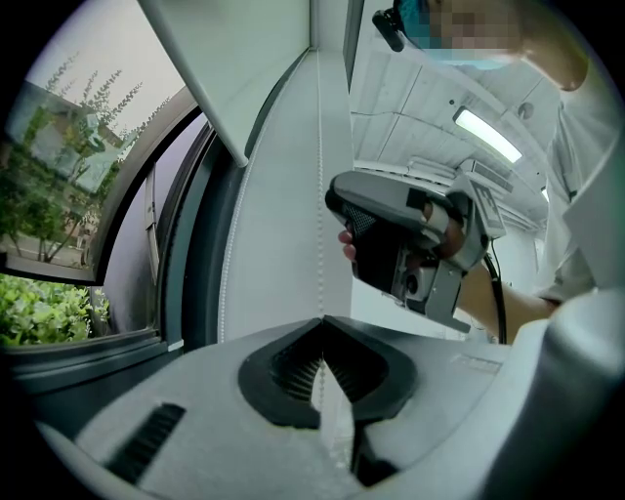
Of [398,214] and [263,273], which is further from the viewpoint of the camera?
[263,273]

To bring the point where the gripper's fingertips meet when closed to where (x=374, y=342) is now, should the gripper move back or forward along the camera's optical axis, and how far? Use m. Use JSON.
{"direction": "back", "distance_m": 0.044}

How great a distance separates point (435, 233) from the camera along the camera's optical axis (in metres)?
0.099

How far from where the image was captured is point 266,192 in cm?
26.6

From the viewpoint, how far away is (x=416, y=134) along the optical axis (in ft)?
3.996

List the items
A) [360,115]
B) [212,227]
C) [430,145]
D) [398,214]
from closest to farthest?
[398,214], [212,227], [360,115], [430,145]

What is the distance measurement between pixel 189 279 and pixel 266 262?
133 mm

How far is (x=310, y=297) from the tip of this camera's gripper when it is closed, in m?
0.120

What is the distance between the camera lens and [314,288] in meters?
0.230

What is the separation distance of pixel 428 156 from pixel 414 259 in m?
2.272

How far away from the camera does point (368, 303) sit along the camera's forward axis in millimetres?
1613

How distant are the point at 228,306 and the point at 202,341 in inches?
2.90

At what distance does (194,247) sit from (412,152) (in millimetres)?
2285

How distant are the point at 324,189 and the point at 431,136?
1984 millimetres

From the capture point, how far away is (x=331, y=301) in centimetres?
22.4

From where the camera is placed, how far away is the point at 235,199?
258 millimetres

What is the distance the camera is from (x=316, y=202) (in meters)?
0.261

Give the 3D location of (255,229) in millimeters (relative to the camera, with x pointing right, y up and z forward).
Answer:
(-107, 35, 252)

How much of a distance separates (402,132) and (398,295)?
1969mm

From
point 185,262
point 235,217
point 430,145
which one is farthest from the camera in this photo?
point 430,145

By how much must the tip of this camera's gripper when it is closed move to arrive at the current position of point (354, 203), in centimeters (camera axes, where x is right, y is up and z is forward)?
(2.4, 9.0, 0.6)

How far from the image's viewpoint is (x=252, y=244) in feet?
0.808

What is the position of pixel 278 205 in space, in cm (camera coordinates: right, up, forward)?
(-6.7, 8.0, 26.1)

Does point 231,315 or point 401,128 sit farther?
point 401,128

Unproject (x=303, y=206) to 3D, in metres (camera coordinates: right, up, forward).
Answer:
(-0.021, 0.076, 0.260)

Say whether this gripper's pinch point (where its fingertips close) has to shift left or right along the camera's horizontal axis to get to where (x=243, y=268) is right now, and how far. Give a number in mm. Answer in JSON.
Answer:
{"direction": "left", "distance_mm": 132}

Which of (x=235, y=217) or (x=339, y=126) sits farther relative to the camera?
(x=339, y=126)
